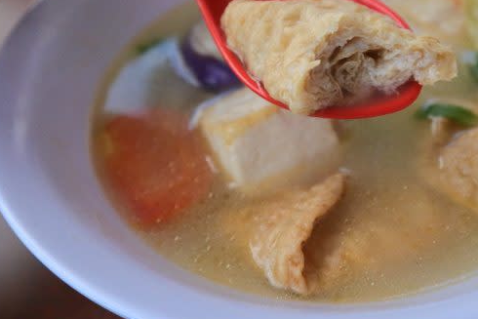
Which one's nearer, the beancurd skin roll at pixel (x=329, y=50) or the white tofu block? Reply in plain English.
The beancurd skin roll is closest.

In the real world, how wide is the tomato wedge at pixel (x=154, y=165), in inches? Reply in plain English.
roughly 1.4 inches

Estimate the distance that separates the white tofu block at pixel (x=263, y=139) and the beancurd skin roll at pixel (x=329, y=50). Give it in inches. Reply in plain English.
Roughly 2.1 inches in a straight line.

